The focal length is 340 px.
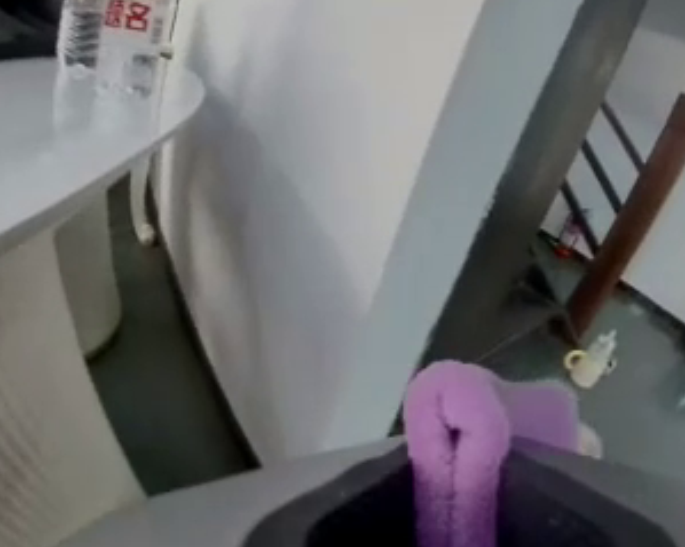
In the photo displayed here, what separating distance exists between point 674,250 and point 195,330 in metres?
2.837

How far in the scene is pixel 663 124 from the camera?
5.390 feet

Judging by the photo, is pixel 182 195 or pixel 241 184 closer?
pixel 241 184

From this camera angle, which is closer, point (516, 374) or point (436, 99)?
point (436, 99)

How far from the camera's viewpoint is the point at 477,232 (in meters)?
0.290

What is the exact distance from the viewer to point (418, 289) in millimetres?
296

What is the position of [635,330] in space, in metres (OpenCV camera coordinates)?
(1.741, 0.368, 1.578)

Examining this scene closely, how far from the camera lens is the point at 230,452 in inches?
30.56

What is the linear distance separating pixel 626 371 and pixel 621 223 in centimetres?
75.4

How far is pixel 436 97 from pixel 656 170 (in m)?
1.415

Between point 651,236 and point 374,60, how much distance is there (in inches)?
106.69

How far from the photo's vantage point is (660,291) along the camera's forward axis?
1824mm

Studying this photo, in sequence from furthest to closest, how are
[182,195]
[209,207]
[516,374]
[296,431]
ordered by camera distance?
[516,374], [182,195], [209,207], [296,431]

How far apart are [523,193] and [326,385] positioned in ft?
0.935

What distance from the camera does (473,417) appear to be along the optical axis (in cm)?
8.1

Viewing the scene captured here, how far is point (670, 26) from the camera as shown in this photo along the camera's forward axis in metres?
1.424

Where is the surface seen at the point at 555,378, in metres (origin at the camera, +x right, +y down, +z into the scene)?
(0.813, 0.430, 1.146)

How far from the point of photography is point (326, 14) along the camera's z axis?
0.953 ft

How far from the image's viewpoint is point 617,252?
1.141m

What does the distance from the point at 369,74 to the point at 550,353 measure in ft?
4.696

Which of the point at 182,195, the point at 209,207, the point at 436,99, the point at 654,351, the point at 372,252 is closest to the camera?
the point at 436,99

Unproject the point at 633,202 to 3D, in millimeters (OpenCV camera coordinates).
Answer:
(1159, -303, 1059)
